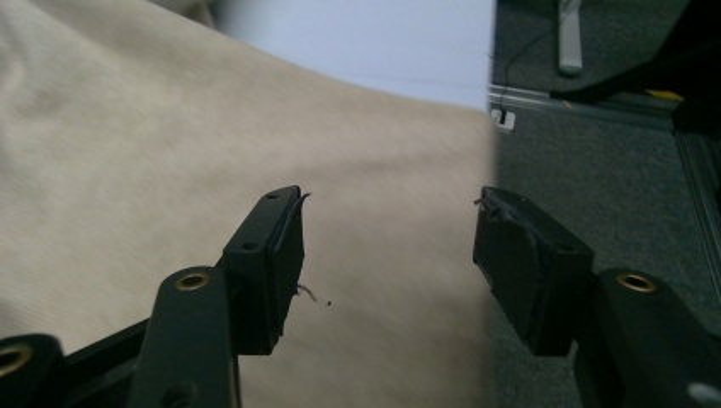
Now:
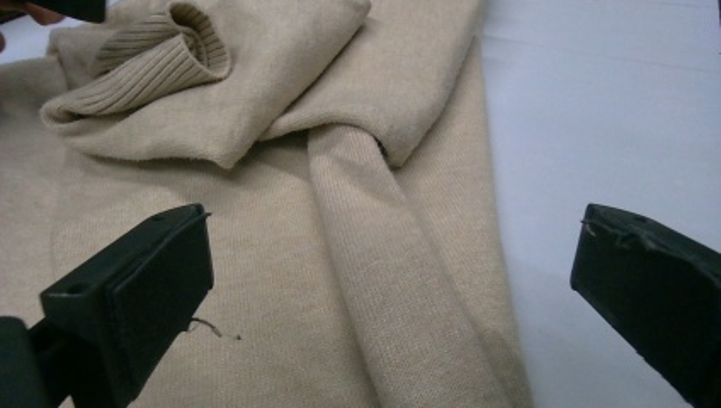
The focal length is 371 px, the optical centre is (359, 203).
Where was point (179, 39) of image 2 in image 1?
out of view
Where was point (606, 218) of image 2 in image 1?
on the gripper
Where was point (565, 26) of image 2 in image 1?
[324, 29]
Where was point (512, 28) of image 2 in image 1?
[259, 40]
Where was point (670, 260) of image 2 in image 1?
on the gripper
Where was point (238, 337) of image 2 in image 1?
moved
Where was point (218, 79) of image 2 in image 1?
out of view
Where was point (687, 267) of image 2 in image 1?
on the gripper
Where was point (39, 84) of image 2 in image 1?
out of view
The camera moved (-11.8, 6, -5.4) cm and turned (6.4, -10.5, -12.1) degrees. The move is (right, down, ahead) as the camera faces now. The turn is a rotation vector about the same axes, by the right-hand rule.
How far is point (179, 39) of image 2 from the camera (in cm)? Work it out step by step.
Match in image 1: out of view, so can't triangulate
Depth by eye: about 17.3 cm
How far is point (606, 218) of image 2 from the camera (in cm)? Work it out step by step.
Match in image 1: it moves with the camera, so can't triangulate
Depth by eye: about 7.8 cm
